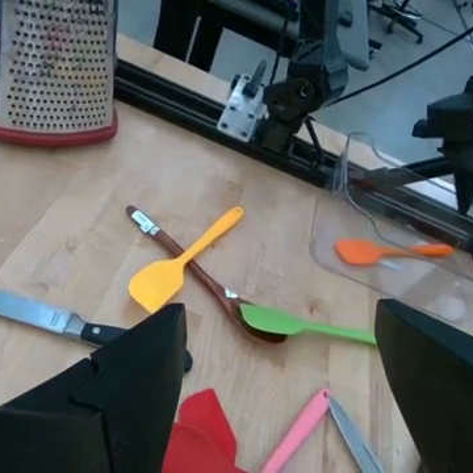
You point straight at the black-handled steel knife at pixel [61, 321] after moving 16.2 centimeters to the left and 13.1 centimeters down.
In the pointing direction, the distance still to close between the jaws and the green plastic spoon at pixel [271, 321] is 27.4 centimeters.
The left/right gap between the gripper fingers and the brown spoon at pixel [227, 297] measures 2.2 centimeters to the left.
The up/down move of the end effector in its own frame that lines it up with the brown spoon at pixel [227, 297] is 15.0 centimeters down.
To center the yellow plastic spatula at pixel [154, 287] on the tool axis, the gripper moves 9.0 centimeters to the left and 12.1 centimeters down.
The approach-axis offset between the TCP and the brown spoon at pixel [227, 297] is 29.8 centimeters.
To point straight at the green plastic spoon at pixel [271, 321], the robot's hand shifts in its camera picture down.
